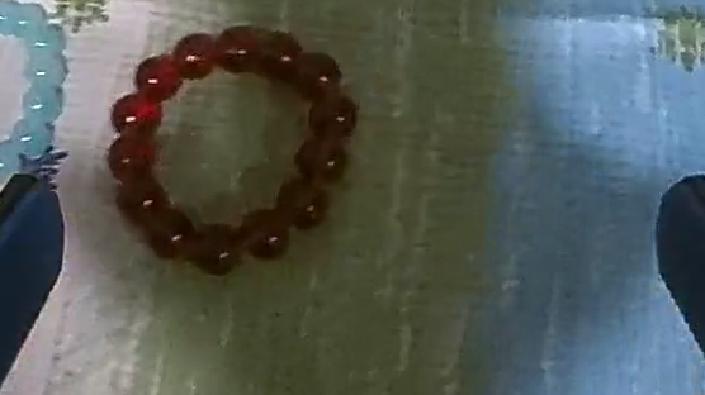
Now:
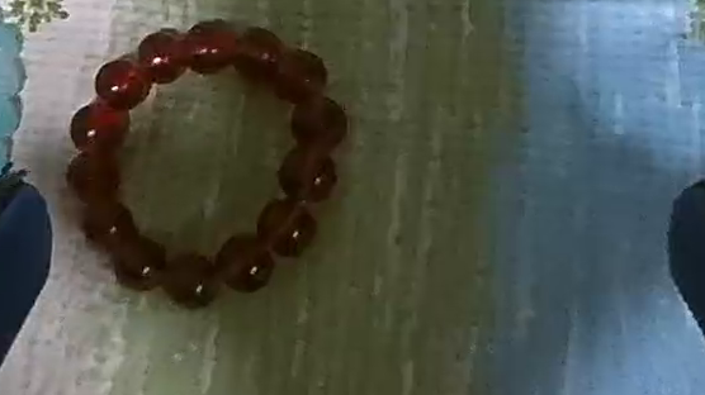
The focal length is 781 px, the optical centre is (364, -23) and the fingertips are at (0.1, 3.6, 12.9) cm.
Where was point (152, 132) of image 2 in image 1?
[183, 121]
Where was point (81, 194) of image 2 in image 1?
[117, 173]
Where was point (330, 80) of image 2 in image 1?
[343, 80]
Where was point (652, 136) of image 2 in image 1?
[624, 135]
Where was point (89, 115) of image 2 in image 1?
[127, 105]
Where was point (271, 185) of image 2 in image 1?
[289, 167]
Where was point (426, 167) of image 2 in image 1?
[425, 156]
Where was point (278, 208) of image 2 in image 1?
[295, 186]
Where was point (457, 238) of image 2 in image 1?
[451, 219]
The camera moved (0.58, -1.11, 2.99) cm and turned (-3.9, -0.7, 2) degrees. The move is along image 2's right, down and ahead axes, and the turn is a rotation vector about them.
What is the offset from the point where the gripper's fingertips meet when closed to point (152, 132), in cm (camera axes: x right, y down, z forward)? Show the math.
Same point in image 1: (183, 121)
Lens distortion: small
Without the rotation = (183, 121) rotated by (3.9, 0.7, -2) degrees = (199, 72)
Shift in y = 72 - 132 = -60 px
Pixels from centre = 72 - (-23) = 95 px
Depth = (focal length * move down - pixels from centre * move ahead) / shift = (781 * (-1.11) - 95 * 2.99) / (-60) = (-866.91 - 284.05) / (-60) = -1150.96 / (-60) = 19.2 cm
Right of the camera ~ -5.4 cm
Down from the camera ~ 4.0 cm
Offset = (right, down, depth) - fingertips = (-5.4, 4.0, 19.2) - (0.1, 3.6, 12.9) = (-5.5, 0.4, 6.3) cm
Between the fingers? no
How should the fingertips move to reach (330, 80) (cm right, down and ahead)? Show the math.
Same point in image 1: (343, 80)
Lens distortion: small
Without the rotation = (343, 80) rotated by (3.9, 0.7, -2) degrees = (355, 27)
Shift in y = 27 - 80 = -53 px
Pixels from centre = 27 - (-23) = 50 px
Depth = (focal length * move down - pixels from centre * move ahead) / shift = (781 * (-1.11) - 50 * 2.99) / (-53) = (-866.91 - 149.5) / (-53) = -1016.41 / (-53) = 19.2 cm
Right of the camera = (x - centre x) * depth / focal length = (330 - 364) * 19.2 / 781 = -0.8 cm
Down from the camera = (y - centre y) * depth / focal length = (80 - (-23)) * 19.2 / 781 = 2.5 cm
Offset = (right, down, depth) - fingertips = (-0.8, 2.5, 19.2) - (0.1, 3.6, 12.9) = (-0.9, -1.1, 6.3) cm
Between the fingers? no
